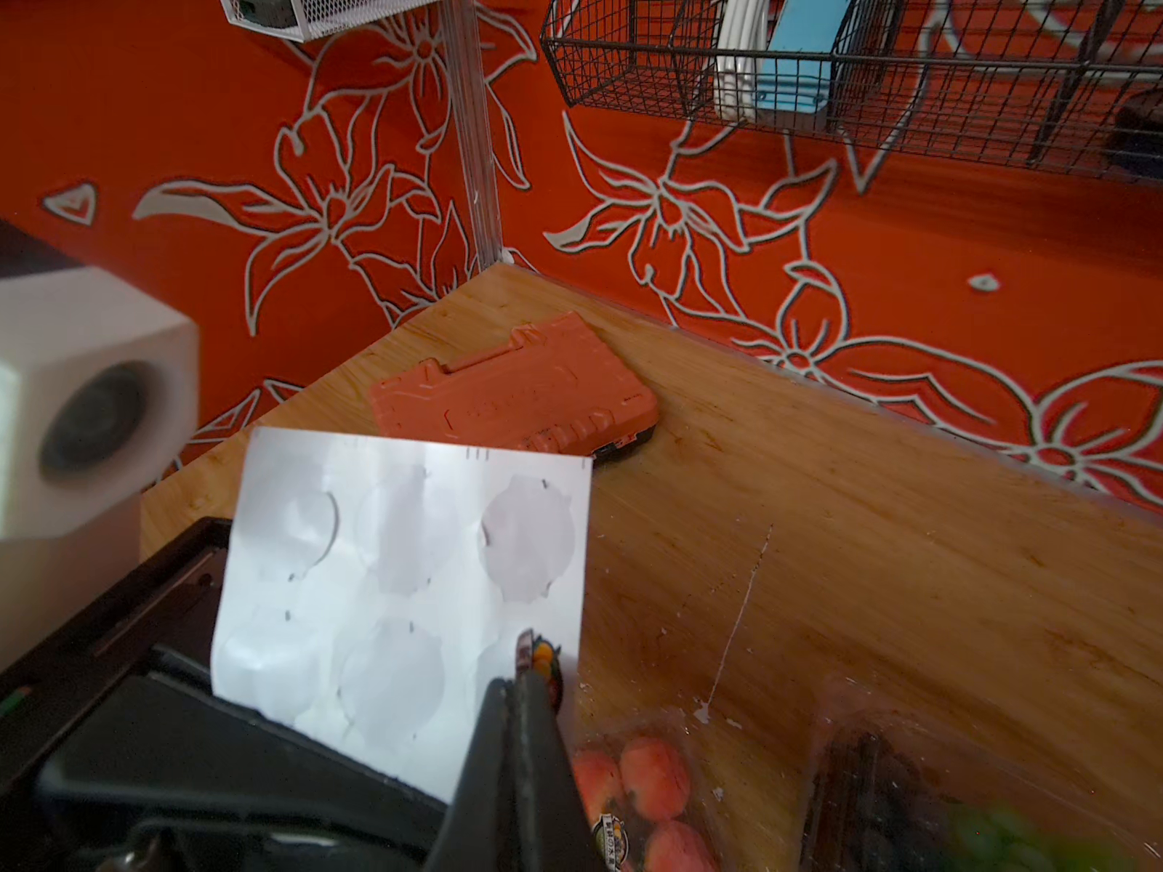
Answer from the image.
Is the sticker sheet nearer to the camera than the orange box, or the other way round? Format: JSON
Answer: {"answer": "sticker sheet"}
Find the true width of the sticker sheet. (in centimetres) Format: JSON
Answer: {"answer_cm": 7.4}
